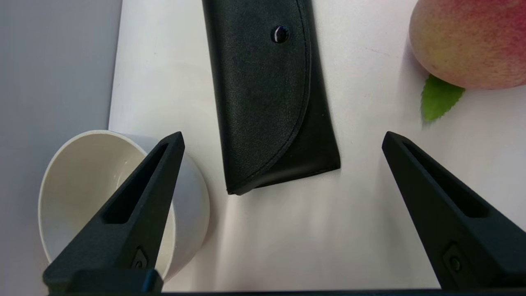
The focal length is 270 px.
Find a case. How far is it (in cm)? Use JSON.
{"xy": [267, 94], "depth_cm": 15.2}
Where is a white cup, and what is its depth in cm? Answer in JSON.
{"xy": [82, 185], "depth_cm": 21.7}
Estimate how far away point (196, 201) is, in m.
0.180
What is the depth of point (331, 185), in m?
0.177
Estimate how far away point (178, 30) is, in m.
0.216
